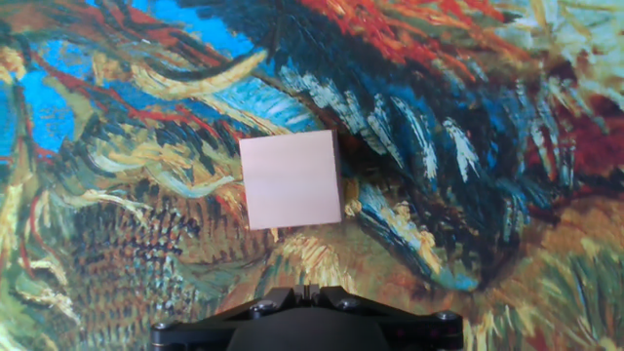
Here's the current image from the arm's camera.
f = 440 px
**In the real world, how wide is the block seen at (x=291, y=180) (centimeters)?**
6.1

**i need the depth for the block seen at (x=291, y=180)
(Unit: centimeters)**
27.5

